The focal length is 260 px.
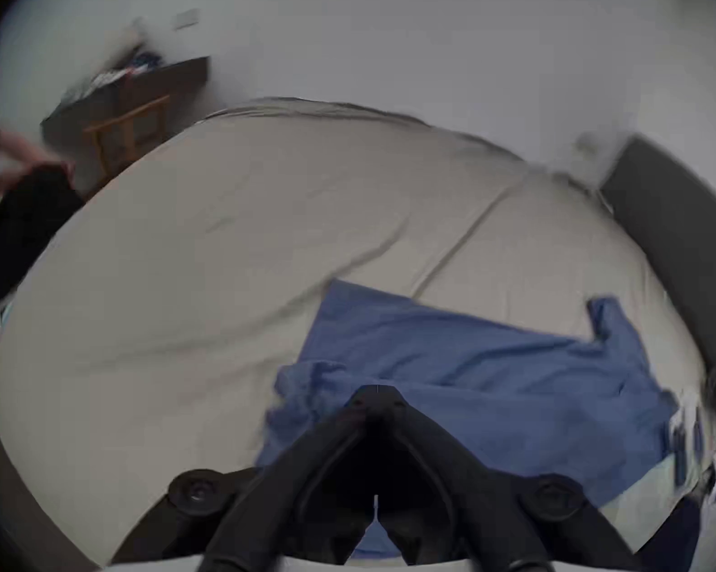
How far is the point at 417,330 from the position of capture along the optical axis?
0.991ft

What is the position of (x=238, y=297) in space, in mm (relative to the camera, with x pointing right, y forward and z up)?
(-163, 327, -16)

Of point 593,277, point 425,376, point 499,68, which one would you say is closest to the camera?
point 425,376

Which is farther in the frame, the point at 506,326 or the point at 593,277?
the point at 593,277

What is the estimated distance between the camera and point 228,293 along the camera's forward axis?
1.085ft

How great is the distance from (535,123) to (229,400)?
1.47m

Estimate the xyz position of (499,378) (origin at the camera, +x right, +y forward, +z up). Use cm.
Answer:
(16.3, 25.8, -11.1)

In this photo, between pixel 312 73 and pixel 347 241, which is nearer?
pixel 347 241

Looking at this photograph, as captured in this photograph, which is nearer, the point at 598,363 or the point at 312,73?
the point at 598,363

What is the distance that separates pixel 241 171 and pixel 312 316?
481mm

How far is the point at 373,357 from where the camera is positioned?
0.911 feet

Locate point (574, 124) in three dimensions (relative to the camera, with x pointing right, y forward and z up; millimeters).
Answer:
(1050, 786, 802)

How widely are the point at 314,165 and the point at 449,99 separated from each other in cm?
78.7

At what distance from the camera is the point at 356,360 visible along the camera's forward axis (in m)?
0.28

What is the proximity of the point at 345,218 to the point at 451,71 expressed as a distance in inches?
37.36

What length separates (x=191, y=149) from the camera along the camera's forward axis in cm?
72.1

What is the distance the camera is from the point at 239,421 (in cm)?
22.6

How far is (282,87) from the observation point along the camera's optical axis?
933 millimetres

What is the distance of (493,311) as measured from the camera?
12.77 inches

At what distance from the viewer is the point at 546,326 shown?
1.007 feet

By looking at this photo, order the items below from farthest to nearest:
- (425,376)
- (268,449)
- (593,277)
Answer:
1. (593,277)
2. (425,376)
3. (268,449)

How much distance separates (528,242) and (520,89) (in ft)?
3.07

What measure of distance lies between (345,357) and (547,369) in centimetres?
25.8
